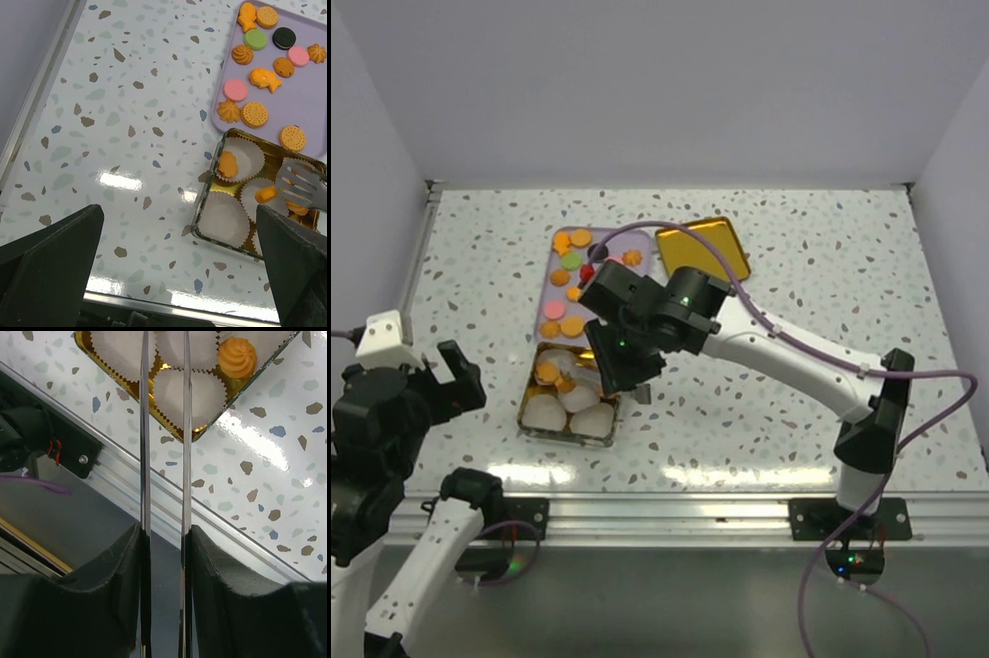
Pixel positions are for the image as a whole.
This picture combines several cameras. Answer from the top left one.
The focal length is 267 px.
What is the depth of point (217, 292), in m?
0.388
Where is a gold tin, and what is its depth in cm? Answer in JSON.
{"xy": [204, 224], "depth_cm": 40.0}
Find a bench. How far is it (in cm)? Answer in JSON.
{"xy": [107, 102], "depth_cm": 43.8}
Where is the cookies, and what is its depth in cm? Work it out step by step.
Location: (253, 114)
Edge pixels: (245, 105), (265, 124)
Span in pixels = √((265 - 245)² + (124 - 105)²) = 28 px
True span ≈ 4.9 cm
Depth = focal length × true span / span in pixels = 267 × 4.9 / 28 = 46.7 cm
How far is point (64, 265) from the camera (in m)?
0.103
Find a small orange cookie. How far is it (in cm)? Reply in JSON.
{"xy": [267, 195], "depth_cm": 37.8}
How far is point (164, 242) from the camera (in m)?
0.394
